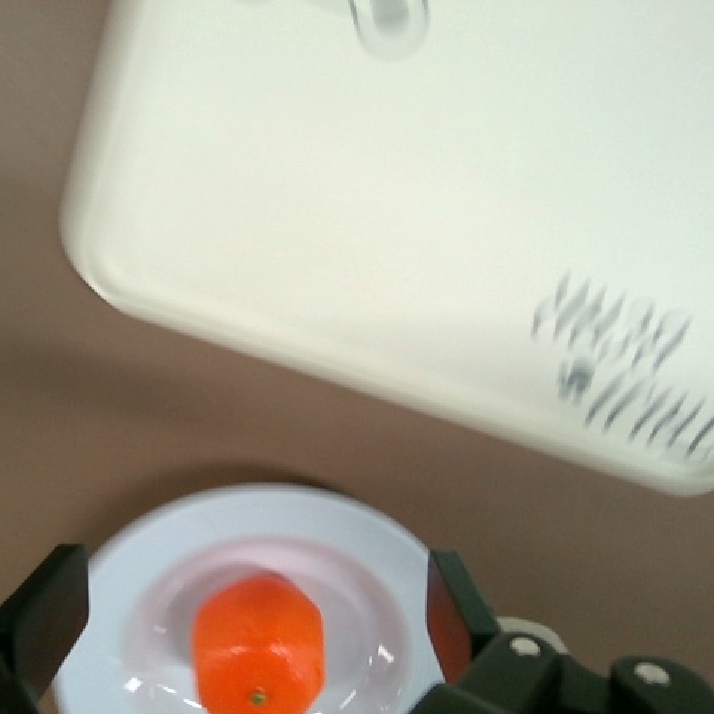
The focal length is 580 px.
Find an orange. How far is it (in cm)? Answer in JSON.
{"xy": [258, 644], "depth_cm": 27.6}
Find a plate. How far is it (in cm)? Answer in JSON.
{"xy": [142, 573], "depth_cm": 29.6}
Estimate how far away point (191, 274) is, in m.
0.28
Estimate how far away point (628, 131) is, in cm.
27.3
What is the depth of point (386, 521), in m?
0.29
